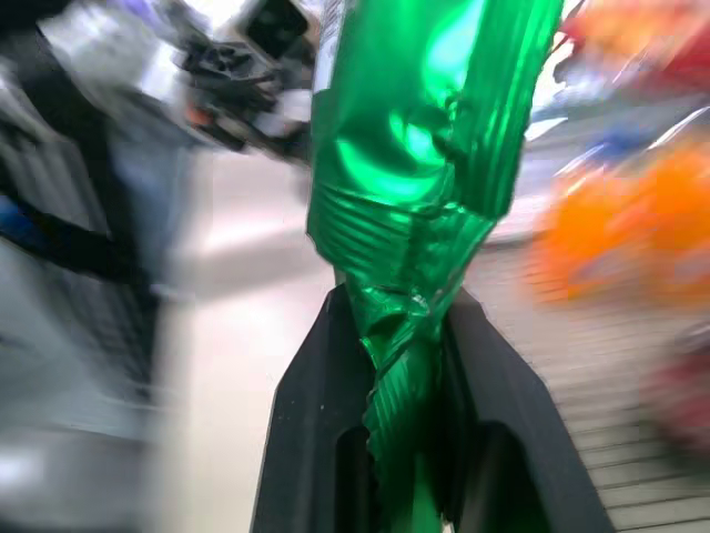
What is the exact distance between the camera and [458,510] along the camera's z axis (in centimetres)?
6.2

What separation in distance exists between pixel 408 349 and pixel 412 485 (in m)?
0.020

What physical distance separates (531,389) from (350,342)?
27mm

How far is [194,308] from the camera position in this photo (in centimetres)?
40.2

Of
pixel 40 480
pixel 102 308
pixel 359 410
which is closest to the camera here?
pixel 359 410

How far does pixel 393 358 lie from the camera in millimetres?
64

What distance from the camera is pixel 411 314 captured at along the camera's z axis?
65 mm

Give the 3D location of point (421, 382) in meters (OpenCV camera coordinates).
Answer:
(0.010, 0.017, 0.065)

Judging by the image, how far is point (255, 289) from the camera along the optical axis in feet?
1.376

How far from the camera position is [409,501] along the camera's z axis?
6.5 cm

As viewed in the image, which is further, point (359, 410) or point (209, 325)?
point (209, 325)

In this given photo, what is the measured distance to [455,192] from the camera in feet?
0.208

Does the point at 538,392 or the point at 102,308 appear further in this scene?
the point at 102,308

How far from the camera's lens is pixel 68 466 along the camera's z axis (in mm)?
364

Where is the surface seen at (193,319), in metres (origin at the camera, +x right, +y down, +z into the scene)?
(-0.143, 0.047, 0.392)

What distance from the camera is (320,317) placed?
74 mm

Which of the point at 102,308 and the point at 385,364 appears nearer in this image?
the point at 385,364

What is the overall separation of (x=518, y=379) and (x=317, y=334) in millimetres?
31

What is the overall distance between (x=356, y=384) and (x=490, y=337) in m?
0.023

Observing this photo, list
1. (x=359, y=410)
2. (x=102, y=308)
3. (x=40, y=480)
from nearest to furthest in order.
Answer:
1. (x=359, y=410)
2. (x=40, y=480)
3. (x=102, y=308)

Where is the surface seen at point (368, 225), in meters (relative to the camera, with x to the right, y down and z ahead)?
(0.002, -0.006, 0.065)
